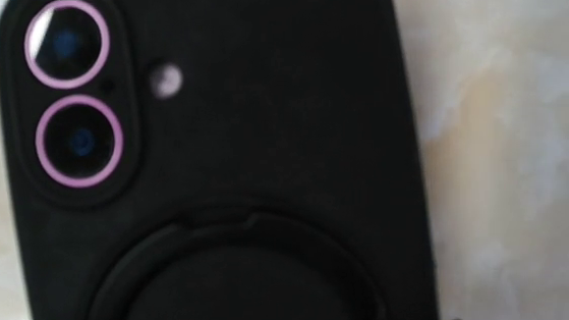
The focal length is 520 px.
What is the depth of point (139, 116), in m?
0.092
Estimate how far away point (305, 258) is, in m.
0.089
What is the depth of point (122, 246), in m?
0.091
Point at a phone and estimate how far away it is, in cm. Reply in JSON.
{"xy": [210, 144], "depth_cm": 9.1}
